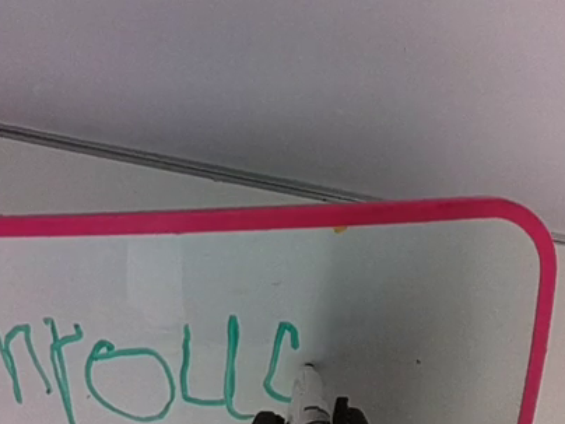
(1) As seen in the photo, which lies farther from the camera: the spot at [312, 171] or the spot at [323, 252]?
Solution: The spot at [312, 171] is further.
(2) From the spot at [291, 137], how far is the board near [430, 314]? Answer in cm.
Solution: Just about 42.1 cm.
(3) closer one? the spot at [186, 181] / the board near [430, 314]
Solution: the board near [430, 314]
(4) The spot at [323, 252] is how far from the spot at [186, 181]? Answer in cm.
Solution: Roughly 45.5 cm in a straight line.
